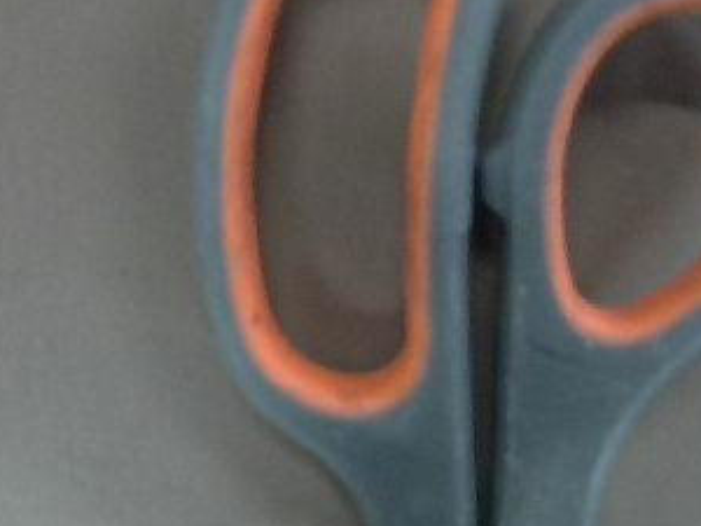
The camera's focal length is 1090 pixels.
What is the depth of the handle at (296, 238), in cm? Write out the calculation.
Actual span ≈ 3.2 cm
Edge pixels: (200, 234), (466, 246)
Span in pixels = sqrt((466 - 200)^2 + (246 - 234)^2) = 266 px
Distance from the camera = focal length * actual span / span in pixels = 1090 * 3.2 / 266 = 13.1 cm
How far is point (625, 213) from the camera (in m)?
0.139
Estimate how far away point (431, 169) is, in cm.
13.0
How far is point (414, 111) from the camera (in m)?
0.133
